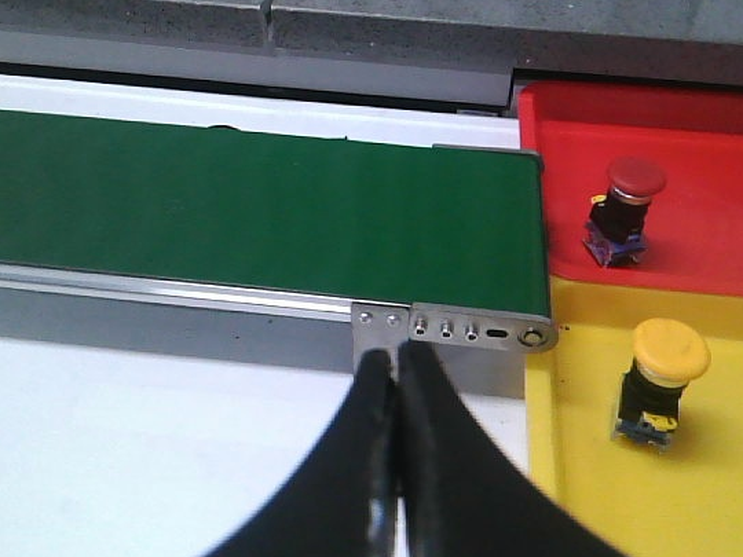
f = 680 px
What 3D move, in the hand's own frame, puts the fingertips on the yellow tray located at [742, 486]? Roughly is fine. Right: 18 cm, then down: 19 cm, then forward: 20 cm.
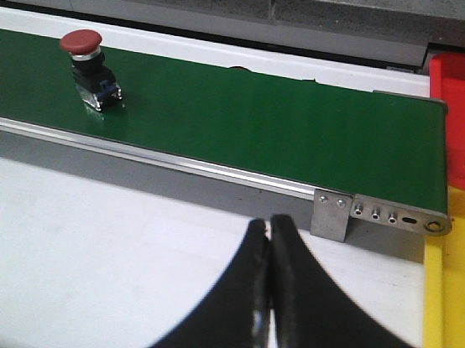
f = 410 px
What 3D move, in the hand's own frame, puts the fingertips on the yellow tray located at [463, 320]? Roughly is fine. Right: 16 cm, then down: 19 cm, then forward: 17 cm.
